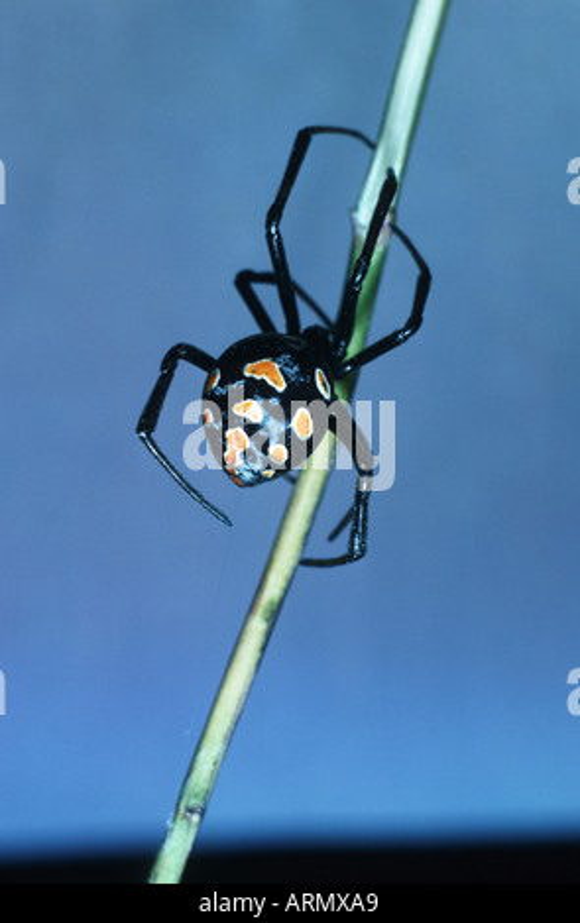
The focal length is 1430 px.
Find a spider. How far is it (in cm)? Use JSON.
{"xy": [288, 366], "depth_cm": 10.8}
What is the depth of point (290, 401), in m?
0.107
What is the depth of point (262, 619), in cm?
7.2
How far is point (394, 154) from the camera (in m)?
0.076
